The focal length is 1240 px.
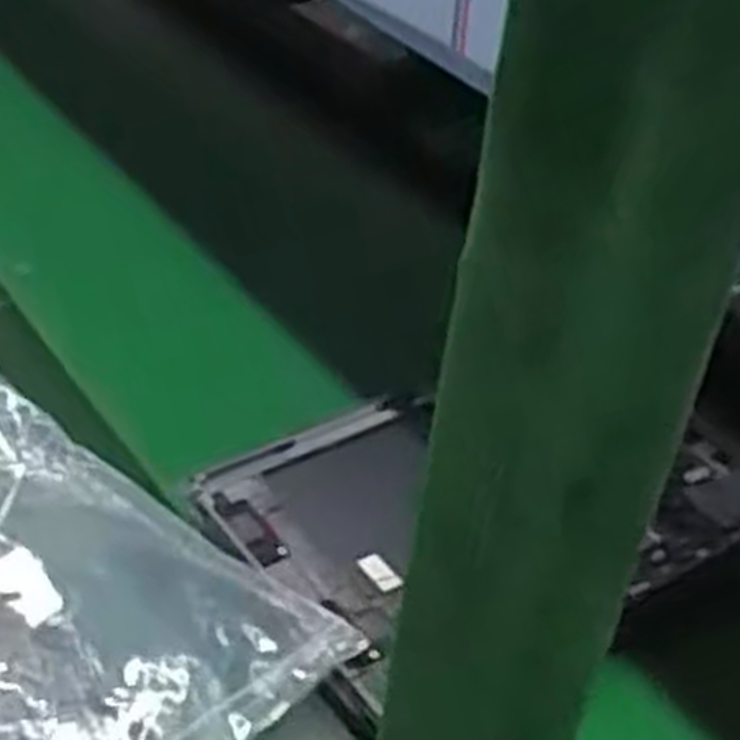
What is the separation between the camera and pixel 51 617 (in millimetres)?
511

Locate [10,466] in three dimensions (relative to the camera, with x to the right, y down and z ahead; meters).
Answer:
(-0.179, 0.048, 0.601)

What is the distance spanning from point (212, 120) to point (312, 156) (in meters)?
0.115

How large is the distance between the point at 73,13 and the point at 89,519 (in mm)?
855

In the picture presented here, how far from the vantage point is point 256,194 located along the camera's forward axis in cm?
136.7

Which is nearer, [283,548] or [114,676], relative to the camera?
[114,676]

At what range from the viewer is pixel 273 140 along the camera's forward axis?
50.96 inches

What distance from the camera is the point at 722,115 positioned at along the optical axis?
230mm

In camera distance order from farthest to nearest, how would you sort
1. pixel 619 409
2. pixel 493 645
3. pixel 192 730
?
1. pixel 192 730
2. pixel 493 645
3. pixel 619 409

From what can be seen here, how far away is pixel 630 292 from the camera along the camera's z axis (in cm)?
25.3

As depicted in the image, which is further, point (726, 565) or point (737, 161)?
point (726, 565)

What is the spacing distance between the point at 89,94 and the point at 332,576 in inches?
36.42

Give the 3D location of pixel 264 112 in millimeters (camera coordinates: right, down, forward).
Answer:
(-108, -264, 1260)

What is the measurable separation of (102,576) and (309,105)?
0.775 m

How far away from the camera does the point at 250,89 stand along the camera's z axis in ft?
4.059

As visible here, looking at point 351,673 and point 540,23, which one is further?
point 351,673

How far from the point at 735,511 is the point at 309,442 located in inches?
8.13

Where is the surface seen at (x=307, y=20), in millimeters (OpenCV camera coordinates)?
(-55, -308, 1084)

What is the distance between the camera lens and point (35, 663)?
484 millimetres

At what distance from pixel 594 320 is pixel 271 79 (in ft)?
3.278

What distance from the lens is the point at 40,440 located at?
2.005ft

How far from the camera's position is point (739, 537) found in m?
0.594

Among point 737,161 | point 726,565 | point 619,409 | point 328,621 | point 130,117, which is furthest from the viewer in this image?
point 130,117
